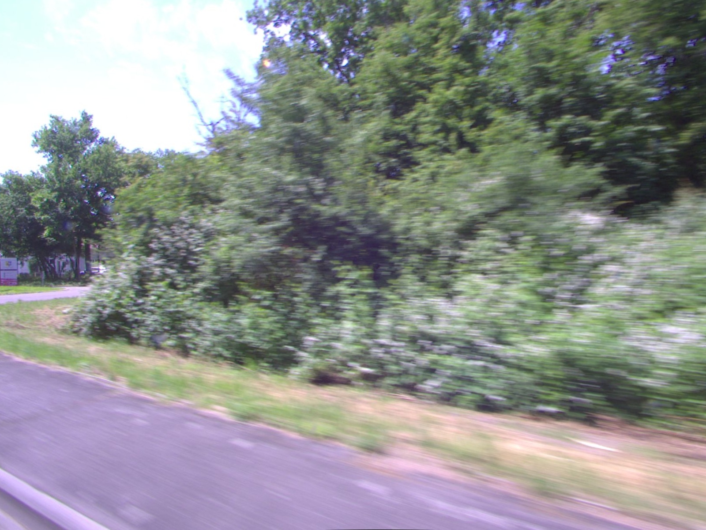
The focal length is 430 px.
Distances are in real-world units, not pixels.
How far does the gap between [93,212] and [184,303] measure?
140ft

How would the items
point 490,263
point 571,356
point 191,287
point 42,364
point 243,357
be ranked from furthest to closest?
1. point 191,287
2. point 243,357
3. point 490,263
4. point 42,364
5. point 571,356

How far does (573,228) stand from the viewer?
25.7ft

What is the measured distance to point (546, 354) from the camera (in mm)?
5964

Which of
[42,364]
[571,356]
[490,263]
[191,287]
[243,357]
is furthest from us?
[191,287]

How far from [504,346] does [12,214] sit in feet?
159

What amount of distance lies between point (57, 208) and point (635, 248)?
46.0 meters

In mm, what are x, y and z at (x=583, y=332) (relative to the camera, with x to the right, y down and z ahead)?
(3351, 946, 6080)

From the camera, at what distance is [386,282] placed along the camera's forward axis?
363 inches

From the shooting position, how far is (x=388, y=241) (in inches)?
364

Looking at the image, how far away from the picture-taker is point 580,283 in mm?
7026

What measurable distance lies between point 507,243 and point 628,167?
6941mm

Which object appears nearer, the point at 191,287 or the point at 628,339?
the point at 628,339

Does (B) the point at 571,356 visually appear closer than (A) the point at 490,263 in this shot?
Yes

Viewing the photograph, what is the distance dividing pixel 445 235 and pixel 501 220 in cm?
135

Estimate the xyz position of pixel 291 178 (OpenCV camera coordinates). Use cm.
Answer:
(-130, -178, 936)

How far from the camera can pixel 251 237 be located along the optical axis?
10.3 meters

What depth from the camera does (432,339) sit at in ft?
22.1

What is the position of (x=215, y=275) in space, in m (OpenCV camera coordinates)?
(-3.07, 0.23, 9.96)

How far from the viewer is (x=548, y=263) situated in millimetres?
7583

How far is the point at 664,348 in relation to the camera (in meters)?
5.01

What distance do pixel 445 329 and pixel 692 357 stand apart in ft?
10.1

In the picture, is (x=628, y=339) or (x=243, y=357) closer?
(x=628, y=339)
